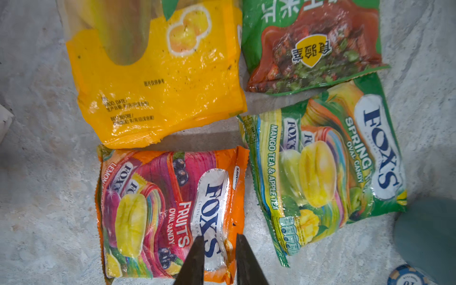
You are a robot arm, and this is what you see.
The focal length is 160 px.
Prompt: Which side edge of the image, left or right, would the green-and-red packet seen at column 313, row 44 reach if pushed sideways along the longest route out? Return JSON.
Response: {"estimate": "left"}

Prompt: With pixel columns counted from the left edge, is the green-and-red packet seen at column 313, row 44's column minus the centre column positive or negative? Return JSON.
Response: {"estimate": "positive"}

